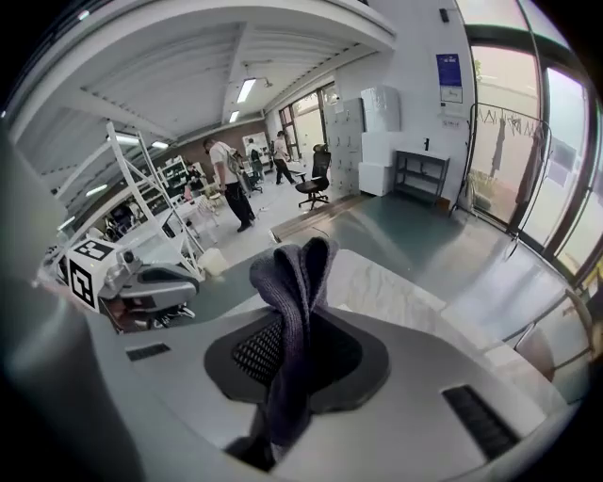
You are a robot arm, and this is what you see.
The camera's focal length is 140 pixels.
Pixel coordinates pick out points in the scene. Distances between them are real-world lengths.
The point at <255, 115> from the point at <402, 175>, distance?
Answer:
5.702 m.
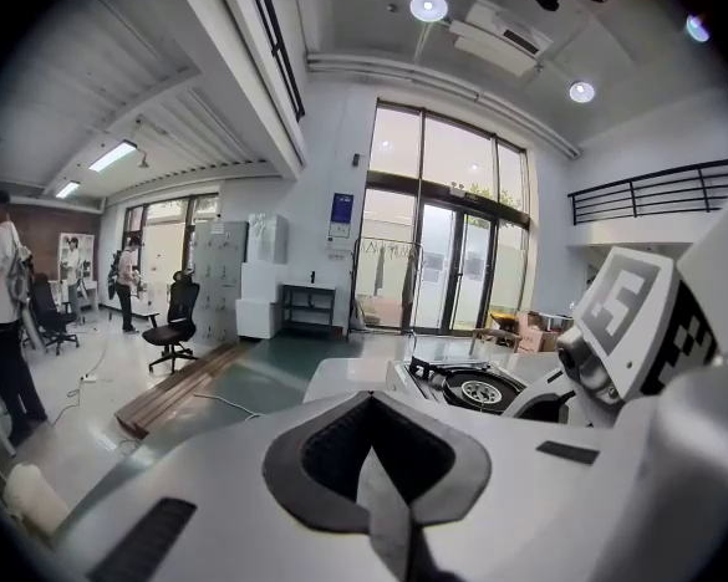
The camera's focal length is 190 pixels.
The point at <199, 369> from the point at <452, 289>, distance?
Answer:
3.667 m.
